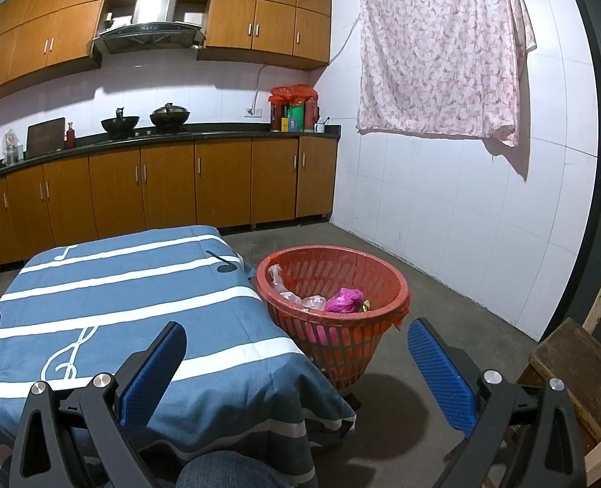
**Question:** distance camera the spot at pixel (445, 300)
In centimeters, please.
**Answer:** 125.6 centimeters

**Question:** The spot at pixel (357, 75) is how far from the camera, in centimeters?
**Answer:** 170.6 centimeters

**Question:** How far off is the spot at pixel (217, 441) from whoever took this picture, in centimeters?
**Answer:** 23.4 centimeters

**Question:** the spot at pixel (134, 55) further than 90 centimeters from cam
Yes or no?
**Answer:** yes

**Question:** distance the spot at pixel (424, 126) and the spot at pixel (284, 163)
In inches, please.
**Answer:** 40.9 inches

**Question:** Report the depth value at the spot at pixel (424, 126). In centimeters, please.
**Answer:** 132.9 centimeters

